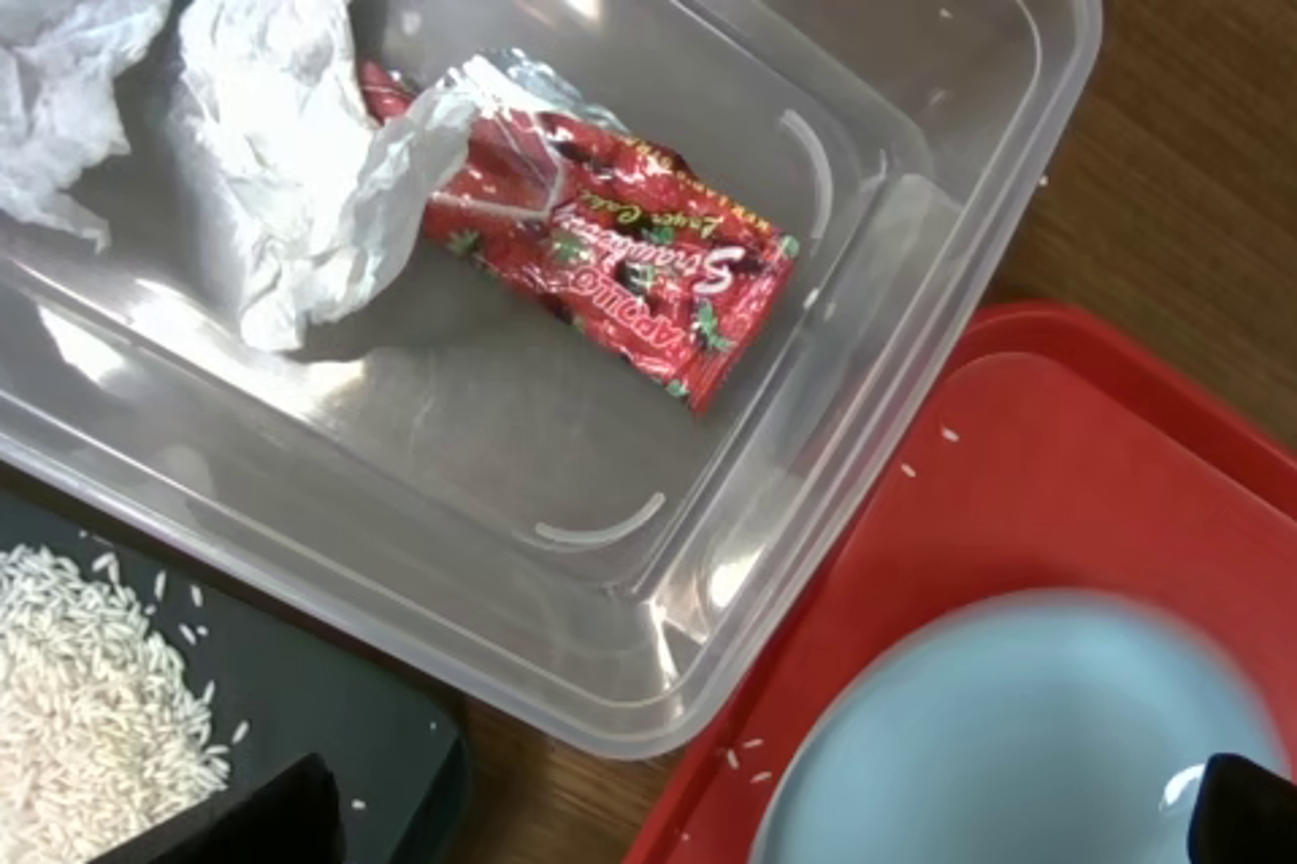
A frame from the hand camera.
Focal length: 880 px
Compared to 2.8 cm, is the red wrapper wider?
Yes
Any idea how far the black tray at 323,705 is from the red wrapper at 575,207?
Approximately 15.8 cm.
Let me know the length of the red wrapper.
8.9 cm or so.
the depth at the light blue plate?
26.4 cm.
